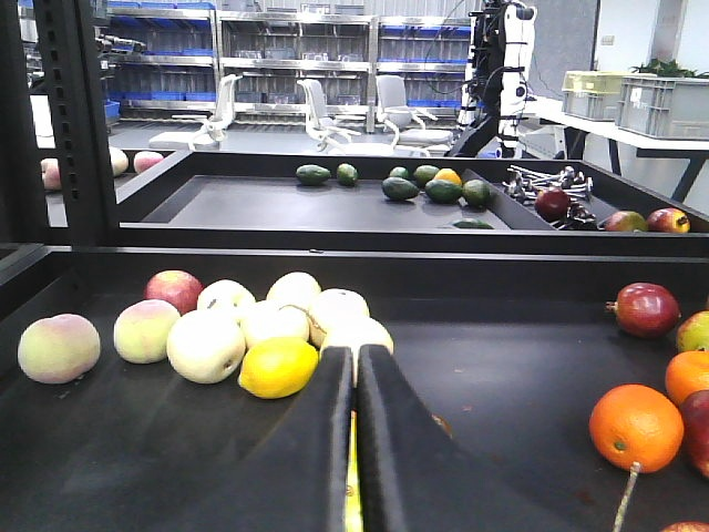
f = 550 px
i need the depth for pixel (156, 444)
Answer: About 0.538 metres
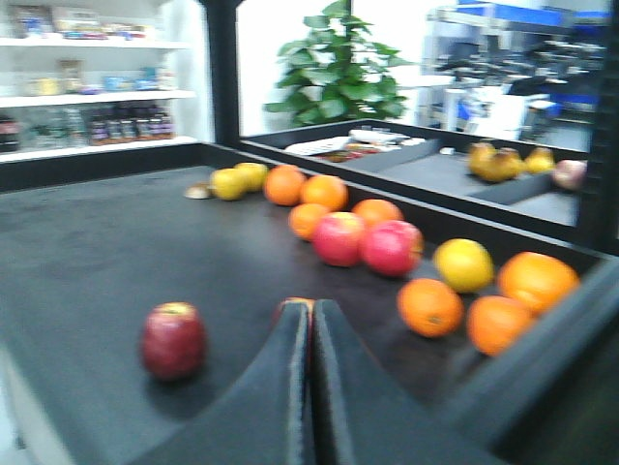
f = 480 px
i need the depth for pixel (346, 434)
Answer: About 0.065 metres
